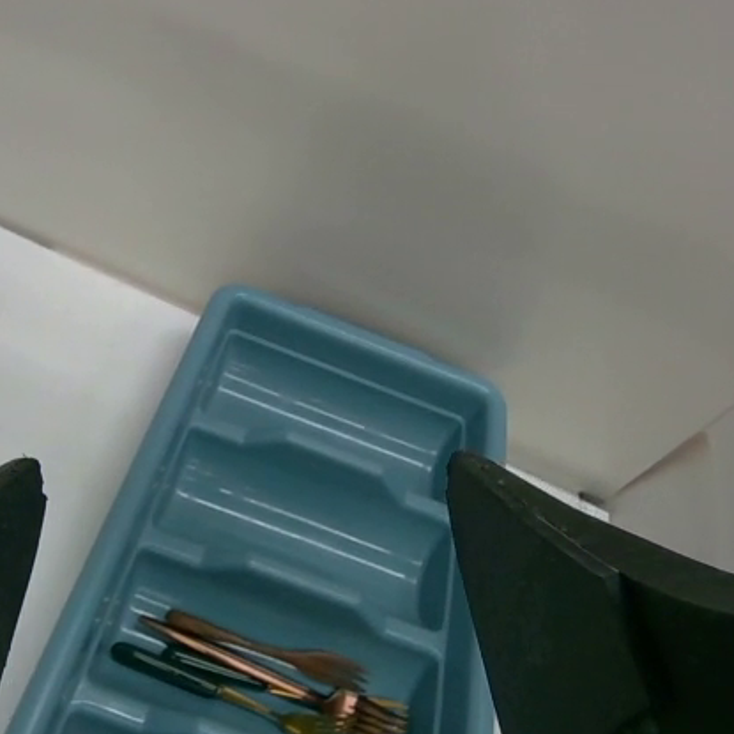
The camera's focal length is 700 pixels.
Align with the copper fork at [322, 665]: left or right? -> right
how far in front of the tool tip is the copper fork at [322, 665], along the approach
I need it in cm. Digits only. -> 9.3
